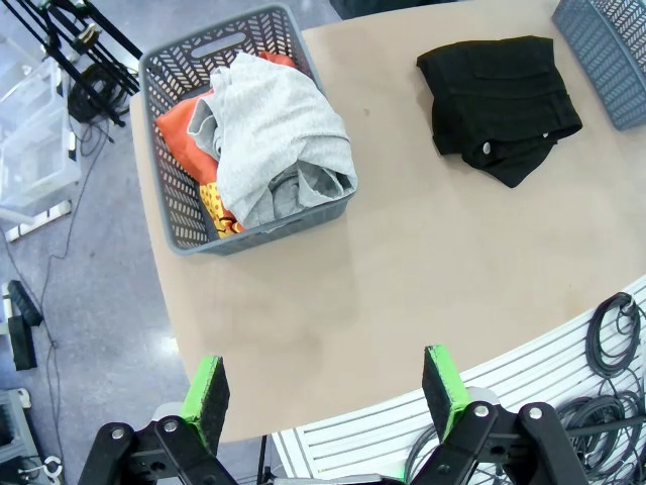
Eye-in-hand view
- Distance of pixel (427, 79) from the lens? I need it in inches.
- approximately 19.3 inches
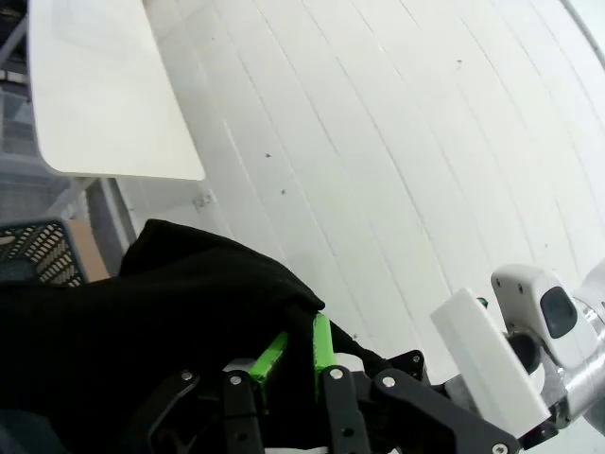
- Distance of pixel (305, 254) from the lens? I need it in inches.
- approximately 59.2 inches
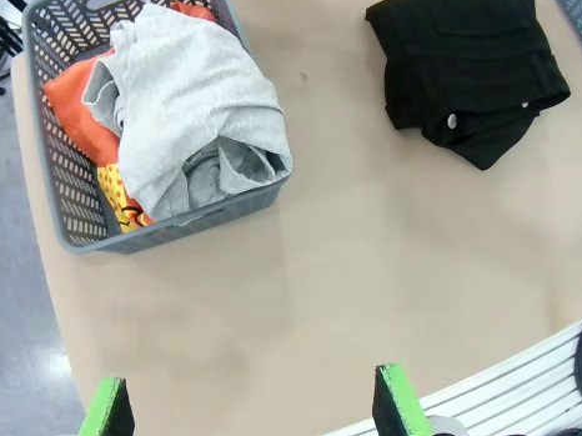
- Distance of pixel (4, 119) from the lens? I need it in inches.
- approximately 56.7 inches
